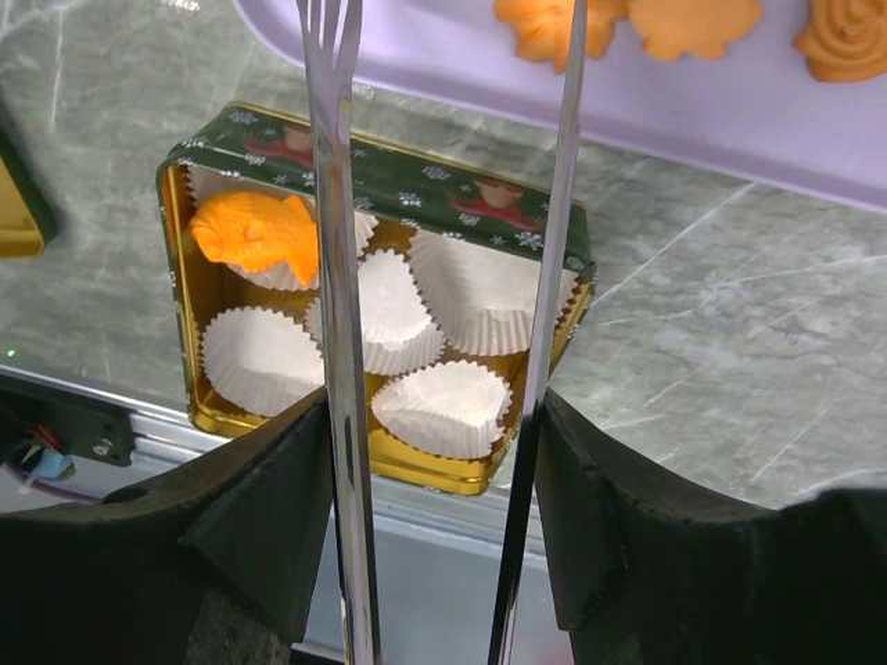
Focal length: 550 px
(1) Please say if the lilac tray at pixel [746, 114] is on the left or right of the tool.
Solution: Right
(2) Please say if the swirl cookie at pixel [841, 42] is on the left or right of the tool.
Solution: Right
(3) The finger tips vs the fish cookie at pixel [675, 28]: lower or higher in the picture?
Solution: Lower
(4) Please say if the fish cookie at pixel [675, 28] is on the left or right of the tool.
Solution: Right
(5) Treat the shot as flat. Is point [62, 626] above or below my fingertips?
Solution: Below
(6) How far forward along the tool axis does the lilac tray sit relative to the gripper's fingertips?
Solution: About 11.5 cm
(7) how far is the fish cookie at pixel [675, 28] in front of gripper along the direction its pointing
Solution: About 10.9 cm
